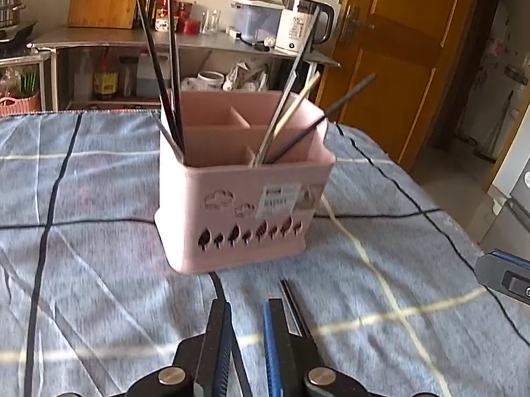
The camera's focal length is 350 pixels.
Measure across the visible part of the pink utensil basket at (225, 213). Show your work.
Real size ~ 17.0 cm
Edge pixels: (243, 264), (247, 92)
Size in pixels = sqrt((247 - 243)**2 + (264 - 92)**2) = 172 px
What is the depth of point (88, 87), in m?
1.337
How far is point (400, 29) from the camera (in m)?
1.339
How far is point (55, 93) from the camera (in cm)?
105.7
